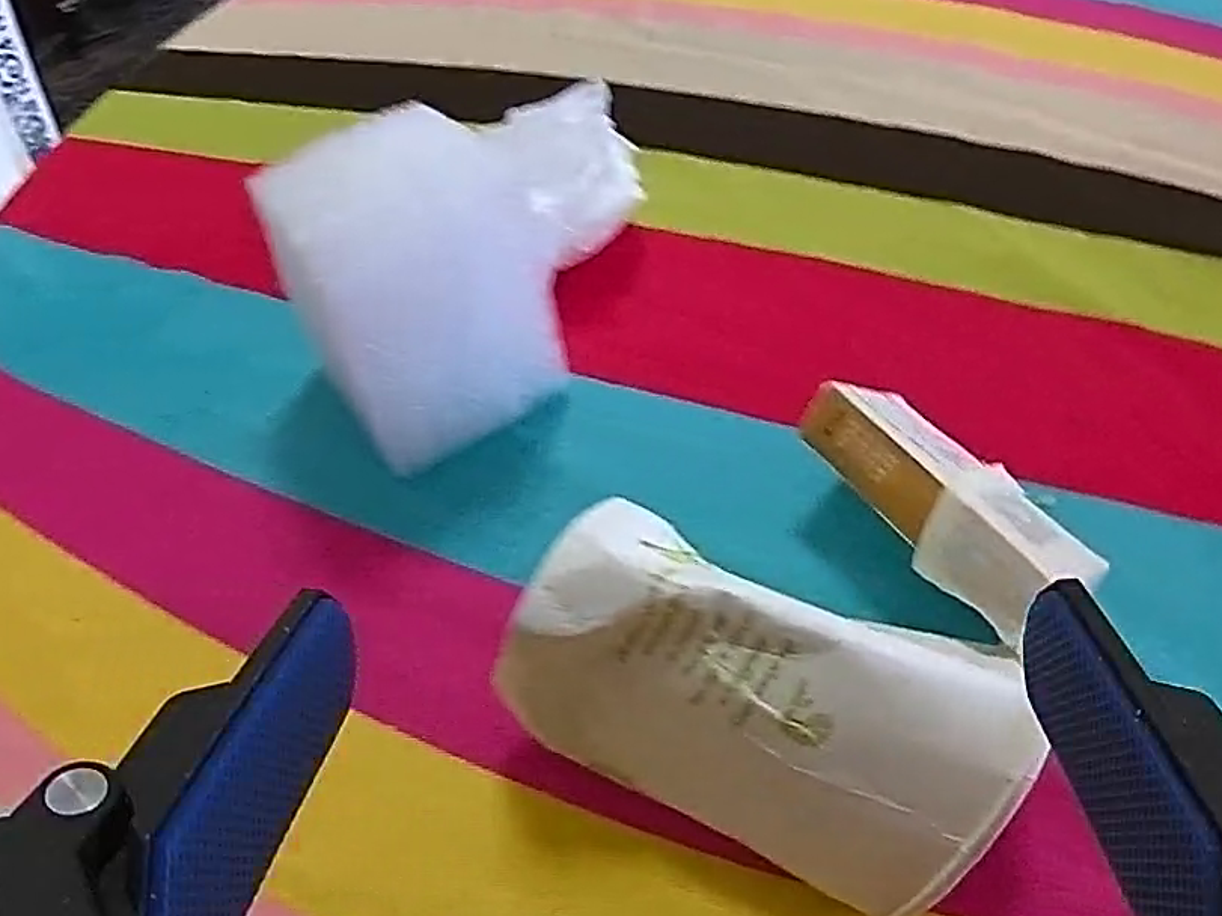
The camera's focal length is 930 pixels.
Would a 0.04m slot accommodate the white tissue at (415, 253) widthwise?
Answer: no
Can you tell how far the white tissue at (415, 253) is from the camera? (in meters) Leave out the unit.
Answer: 0.196
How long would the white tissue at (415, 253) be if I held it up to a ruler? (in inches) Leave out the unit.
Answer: 3.3
